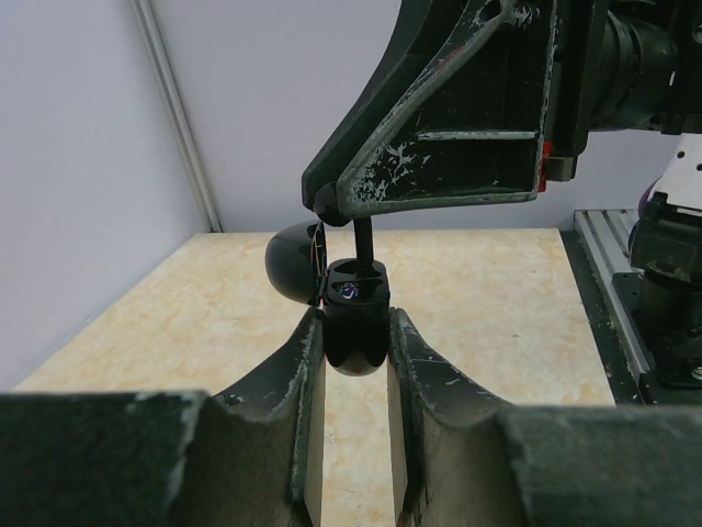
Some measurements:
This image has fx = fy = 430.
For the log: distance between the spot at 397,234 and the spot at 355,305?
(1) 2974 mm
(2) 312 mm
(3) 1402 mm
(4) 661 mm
4

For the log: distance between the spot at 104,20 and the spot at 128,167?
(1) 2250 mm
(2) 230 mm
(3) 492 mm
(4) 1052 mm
2

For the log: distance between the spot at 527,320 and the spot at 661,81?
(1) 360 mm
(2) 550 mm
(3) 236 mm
1

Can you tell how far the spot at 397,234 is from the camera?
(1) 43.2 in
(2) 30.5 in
2

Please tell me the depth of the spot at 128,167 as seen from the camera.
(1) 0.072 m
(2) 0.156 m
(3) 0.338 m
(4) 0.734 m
4

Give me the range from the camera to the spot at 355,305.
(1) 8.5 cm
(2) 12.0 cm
2

